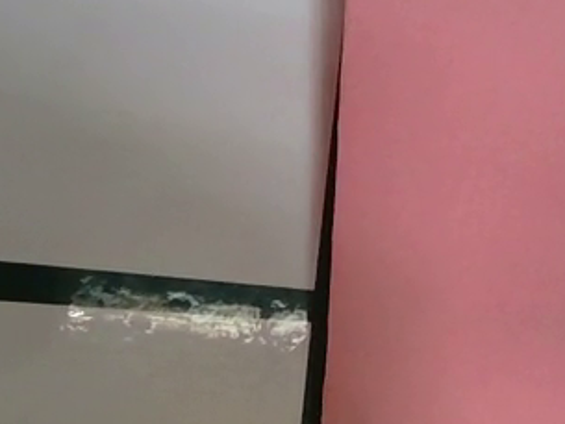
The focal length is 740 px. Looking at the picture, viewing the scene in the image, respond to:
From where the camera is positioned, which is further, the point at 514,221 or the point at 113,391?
the point at 514,221

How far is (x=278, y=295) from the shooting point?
90mm

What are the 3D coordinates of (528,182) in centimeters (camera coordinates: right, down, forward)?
(3.7, -0.4, 10.6)

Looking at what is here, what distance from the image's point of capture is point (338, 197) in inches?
3.68

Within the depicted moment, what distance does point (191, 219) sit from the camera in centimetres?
8.6

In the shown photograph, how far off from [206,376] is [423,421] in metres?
0.032

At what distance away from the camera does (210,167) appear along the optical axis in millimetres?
87

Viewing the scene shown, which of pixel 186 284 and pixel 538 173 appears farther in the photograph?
pixel 538 173

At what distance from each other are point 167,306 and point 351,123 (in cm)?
3.3

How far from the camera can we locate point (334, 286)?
0.093m

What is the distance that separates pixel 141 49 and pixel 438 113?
0.132ft

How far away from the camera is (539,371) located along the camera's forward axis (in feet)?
0.348

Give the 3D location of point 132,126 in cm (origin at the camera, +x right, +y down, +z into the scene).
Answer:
(-1.6, -0.9, 8.3)

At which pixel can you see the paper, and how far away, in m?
[560,182], 0.109 m

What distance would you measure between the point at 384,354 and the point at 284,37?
4.2 cm

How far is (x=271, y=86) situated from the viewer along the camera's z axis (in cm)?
9.0

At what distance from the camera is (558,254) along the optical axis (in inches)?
4.26
